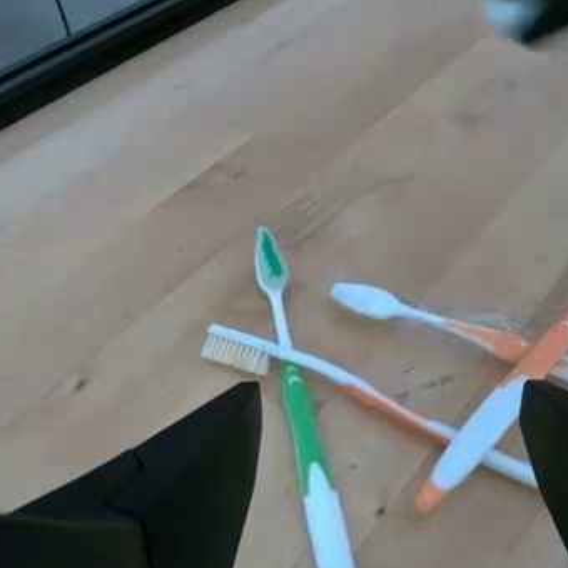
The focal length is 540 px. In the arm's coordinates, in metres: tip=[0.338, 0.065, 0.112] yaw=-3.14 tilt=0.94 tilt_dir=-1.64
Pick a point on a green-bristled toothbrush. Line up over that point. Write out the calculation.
Green-bristled toothbrush: pixel (331, 548)
Going straight down, the gripper lands at: (337, 522)
Gap right in the picture ≈ -0.002 m
Gap up in the picture ≈ -0.009 m
Picture right, in the arm's axes = (cos(yaw), sin(yaw)) = (cos(-3.14), sin(-3.14)) = (-1.000, -0.002)
Picture up, in the arm's axes = (-sin(yaw), cos(yaw)) = (0.002, -1.000)
Move = gap right × picture right + gap up × picture up = -0.002 × (-1.000, -0.002) + (-0.009) × (0.002, -1.000) = (0.002, 0.009) m
Target = tip + move = (0.338, 0.065) + (0.002, 0.009) = (0.340, 0.074) m
Distance to move = √(0.002² + 0.009²) = 0.009 m
Lined up to begin with (within 0.02 m)? 0.009 < 0.02, so yes
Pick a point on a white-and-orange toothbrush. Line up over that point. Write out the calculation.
White-and-orange toothbrush: pixel (491, 421)
Going straight down, the gripper lands at: (337, 522)
Gap right in the picture ≈ 0.062 m
Gap up in the picture ≈ 0.039 m
Picture right, in the arm's axes = (cos(yaw), sin(yaw)) = (cos(-3.14), sin(-3.14)) = (-1.000, -0.002)
Picture up, in the arm's axes = (-sin(yaw), cos(yaw)) = (0.002, -1.000)
Move = gap right × picture right + gap up × picture up = 0.062 × (-1.000, -0.002) + 0.039 × (0.002, -1.000) = (-0.062, -0.039) m
Target = tip + move = (0.338, 0.065) + (-0.062, -0.039) = (0.276, 0.026) m
Distance to move = √((-0.062)² + (-0.039)²) = 0.073 m
Lined up to begin with (within 0.02 m)? 0.073 ≥ 0.02, so no
